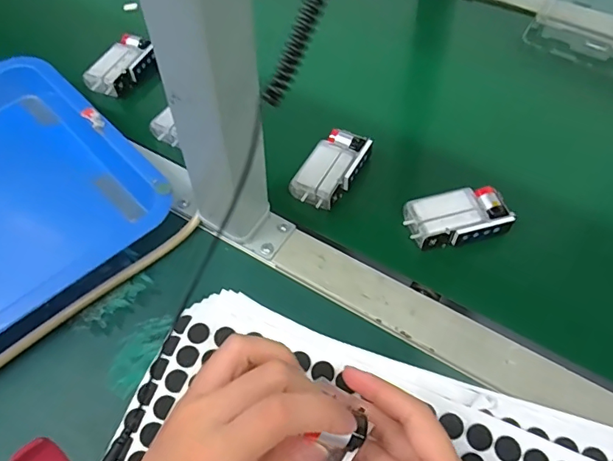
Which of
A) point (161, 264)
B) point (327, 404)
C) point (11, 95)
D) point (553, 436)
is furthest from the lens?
point (11, 95)

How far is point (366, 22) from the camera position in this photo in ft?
2.24

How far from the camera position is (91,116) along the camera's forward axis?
426mm

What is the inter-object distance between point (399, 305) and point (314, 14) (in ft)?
0.74

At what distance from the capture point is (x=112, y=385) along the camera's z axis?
33.1 cm

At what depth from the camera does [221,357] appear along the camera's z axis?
231mm

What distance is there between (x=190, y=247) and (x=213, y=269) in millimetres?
30

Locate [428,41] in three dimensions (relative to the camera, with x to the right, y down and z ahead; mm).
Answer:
(176, -271, 695)

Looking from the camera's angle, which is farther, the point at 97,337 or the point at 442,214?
the point at 442,214

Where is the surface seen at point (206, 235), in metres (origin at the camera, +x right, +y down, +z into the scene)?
(-0.082, 0.004, 0.393)

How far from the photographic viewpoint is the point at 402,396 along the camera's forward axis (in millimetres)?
242

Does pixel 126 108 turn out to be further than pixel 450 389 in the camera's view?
Yes

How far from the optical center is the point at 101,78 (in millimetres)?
486

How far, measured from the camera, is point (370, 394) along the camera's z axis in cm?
24.7

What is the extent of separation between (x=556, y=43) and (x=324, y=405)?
0.51m

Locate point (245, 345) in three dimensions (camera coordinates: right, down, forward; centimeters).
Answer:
(-2.9, 5.5, 23.2)

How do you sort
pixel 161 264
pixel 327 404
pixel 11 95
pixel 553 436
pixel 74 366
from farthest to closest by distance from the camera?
pixel 11 95
pixel 161 264
pixel 74 366
pixel 553 436
pixel 327 404

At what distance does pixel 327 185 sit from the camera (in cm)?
40.4

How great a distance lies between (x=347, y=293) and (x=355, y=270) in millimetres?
19

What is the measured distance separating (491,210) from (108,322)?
1.006ft

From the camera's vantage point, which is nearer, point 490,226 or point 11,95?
point 490,226

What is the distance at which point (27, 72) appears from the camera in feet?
1.51

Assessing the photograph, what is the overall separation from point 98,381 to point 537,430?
11.36 inches
